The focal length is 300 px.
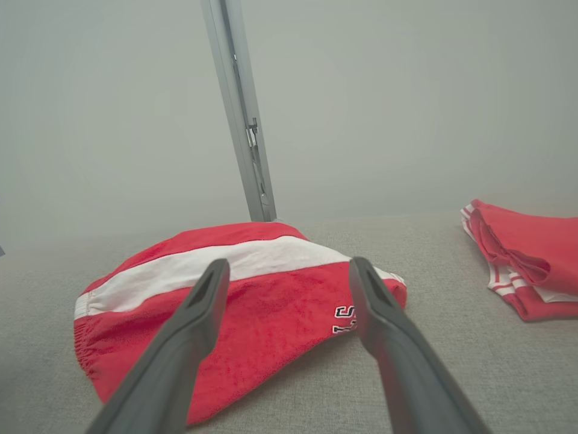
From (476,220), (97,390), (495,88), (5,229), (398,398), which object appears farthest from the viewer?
(5,229)

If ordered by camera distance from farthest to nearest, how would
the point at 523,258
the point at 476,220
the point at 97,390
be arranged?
the point at 476,220, the point at 523,258, the point at 97,390

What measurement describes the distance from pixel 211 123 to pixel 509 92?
62.5 centimetres

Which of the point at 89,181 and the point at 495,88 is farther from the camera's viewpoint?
the point at 89,181

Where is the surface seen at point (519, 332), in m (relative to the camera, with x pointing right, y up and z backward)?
(0.178, -0.089, -0.220)

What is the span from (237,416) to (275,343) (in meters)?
0.053

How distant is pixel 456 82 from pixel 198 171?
1.972 feet

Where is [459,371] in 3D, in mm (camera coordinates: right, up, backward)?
(117, -106, -195)

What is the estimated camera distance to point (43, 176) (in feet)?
2.757

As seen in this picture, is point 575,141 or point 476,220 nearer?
point 476,220

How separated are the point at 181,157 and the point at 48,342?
1.820ft

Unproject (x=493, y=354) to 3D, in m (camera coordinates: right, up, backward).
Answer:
(0.147, -0.098, -0.204)

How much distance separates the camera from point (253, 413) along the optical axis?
18.5cm

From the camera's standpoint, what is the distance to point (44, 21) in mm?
683

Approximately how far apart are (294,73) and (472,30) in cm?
34.2

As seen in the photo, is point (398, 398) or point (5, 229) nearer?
point (398, 398)

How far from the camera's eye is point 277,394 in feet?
0.642

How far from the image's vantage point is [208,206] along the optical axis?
31.39 inches

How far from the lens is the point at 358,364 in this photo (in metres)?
0.209

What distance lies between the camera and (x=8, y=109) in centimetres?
77.8

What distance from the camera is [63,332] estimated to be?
0.288 meters

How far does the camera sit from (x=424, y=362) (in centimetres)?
6.5

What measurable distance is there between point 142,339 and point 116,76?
2.331 feet
